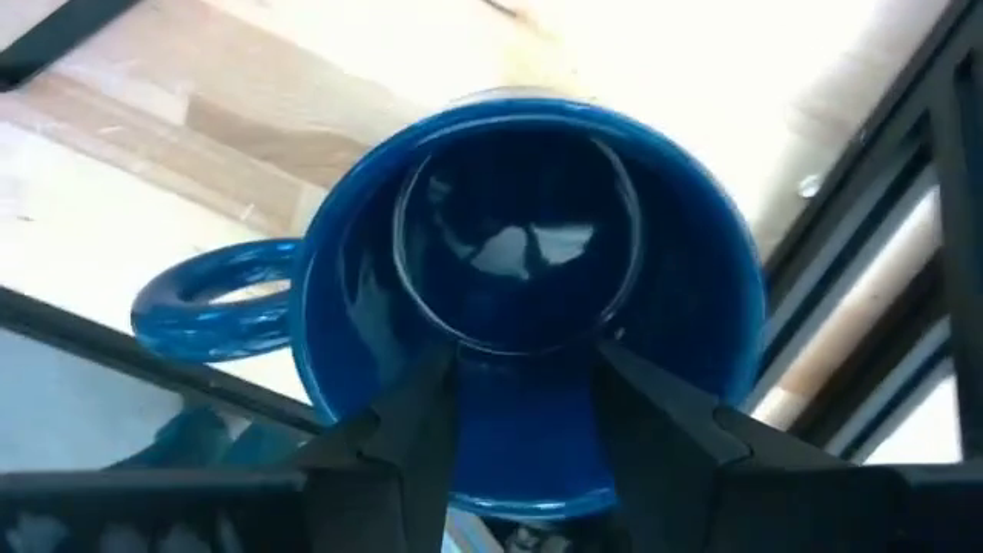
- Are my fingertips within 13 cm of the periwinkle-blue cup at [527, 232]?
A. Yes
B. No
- A
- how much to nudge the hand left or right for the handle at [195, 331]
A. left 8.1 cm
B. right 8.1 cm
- A
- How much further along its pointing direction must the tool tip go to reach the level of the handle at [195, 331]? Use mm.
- 12 mm
